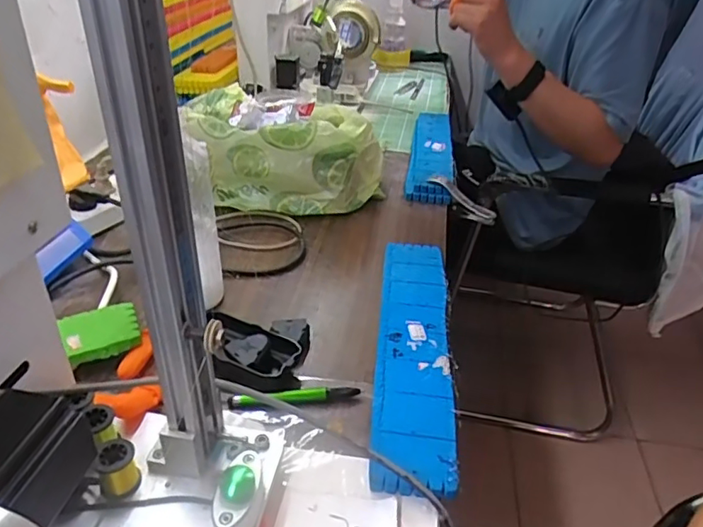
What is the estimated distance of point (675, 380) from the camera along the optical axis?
1364 mm

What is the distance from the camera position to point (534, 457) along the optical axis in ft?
4.133

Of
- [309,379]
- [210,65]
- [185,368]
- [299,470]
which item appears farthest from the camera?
[210,65]

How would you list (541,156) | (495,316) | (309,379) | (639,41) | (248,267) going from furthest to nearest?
(495,316)
(541,156)
(639,41)
(248,267)
(309,379)

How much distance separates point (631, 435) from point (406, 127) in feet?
2.852

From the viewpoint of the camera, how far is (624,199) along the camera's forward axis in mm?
958

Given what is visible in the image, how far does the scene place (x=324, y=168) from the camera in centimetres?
75.9

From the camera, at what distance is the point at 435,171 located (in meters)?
0.858

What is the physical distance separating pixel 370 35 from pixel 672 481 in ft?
3.844

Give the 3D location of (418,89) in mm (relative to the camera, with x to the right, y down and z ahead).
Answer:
(154, -400, 1261)

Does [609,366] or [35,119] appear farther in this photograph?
[609,366]

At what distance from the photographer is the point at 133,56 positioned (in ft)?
0.815

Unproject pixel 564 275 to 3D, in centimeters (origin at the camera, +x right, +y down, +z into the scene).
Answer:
(41.5, 2.3, 107.0)

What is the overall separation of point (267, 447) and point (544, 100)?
69.3cm

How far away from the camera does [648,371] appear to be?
1.369 metres

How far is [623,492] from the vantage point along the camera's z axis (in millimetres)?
1210

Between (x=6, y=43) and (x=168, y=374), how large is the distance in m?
0.206

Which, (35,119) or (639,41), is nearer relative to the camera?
(35,119)

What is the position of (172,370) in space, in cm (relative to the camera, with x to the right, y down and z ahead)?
(-11.5, 6.9, 35.4)

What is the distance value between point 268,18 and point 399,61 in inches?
17.43

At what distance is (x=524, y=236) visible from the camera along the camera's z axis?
3.559 feet

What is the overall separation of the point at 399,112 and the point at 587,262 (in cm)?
48.5
